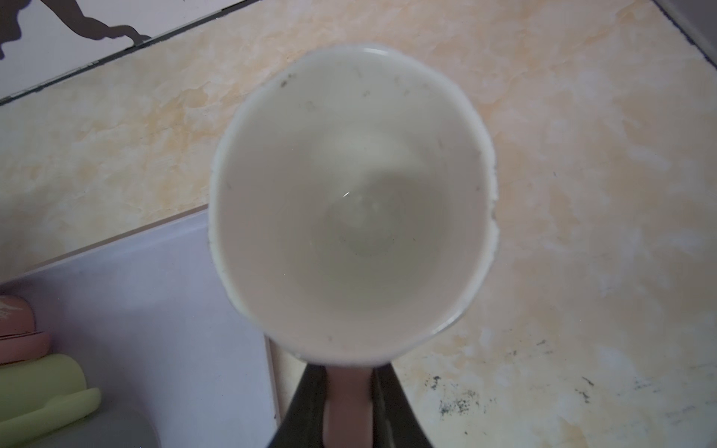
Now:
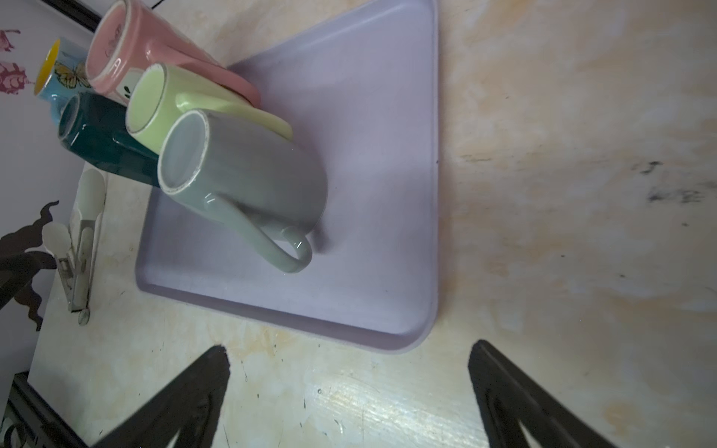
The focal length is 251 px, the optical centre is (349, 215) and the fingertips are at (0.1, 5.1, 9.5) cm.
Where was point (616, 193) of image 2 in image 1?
[421, 410]
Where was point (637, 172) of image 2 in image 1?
[428, 387]
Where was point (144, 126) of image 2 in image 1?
out of view
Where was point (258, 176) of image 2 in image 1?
out of view
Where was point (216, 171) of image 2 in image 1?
out of view
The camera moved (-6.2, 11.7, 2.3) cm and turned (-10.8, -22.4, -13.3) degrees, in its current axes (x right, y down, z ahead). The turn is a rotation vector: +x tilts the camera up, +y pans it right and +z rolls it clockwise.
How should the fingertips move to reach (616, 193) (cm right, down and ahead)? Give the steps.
Same point in image 1: (421, 410)
Lens distortion: small
Without the rotation = (421, 410) rotated by (10.8, 22.4, 13.3) degrees = (479, 389)
Disparity in y = 389 − 193 = 196 px
Pixels from centre = 389 − 215 = 174 px
Depth = (focal length × move down − pixels from centre × move ahead) ÷ disparity = (251 × 11.7 − 174 × 2.3) ÷ 196 = (2936.7 − 400.2) ÷ 196 = 2536.5 ÷ 196 = 12.9 cm
Right of the camera ≈ 13.8 cm
Down from the camera ≈ -1.0 cm
From the fingertips = (right, down, depth) − fingertips = (13.8, -1.0, 12.9) − (0.1, 5.1, 9.5) = (13.7, -6.1, 3.4) cm
Would closing now pinch that exact spot? no
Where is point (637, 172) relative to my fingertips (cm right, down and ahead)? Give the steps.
Same point in image 1: (428, 387)
Lens distortion: small
Without the rotation = (428, 387) rotated by (10.8, 22.4, 13.3) degrees = (495, 373)
Disparity in y = 373 − 172 = 201 px
Pixels from centre = 373 − 215 = 158 px
Depth = (focal length × move down − pixels from centre × move ahead) ÷ disparity = (251 × 11.7 − 158 × 2.3) ÷ 201 = (2936.7 − 363.4) ÷ 201 = 2573.3 ÷ 201 = 12.8 cm
Right of the camera ≈ 14.7 cm
Down from the camera ≈ -2.0 cm
From the fingertips = (right, down, depth) − fingertips = (14.7, -2.0, 12.8) − (0.1, 5.1, 9.5) = (14.6, -7.1, 3.3) cm
Would closing now pinch that exact spot? no
